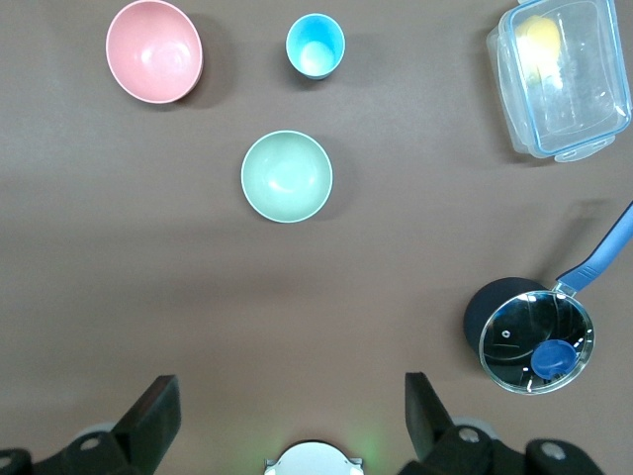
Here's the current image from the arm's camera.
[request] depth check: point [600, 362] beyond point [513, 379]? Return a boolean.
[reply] True
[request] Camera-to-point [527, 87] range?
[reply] 52.9 cm.
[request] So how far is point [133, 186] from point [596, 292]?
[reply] 79.4 cm.
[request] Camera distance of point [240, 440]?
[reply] 71.9 cm.
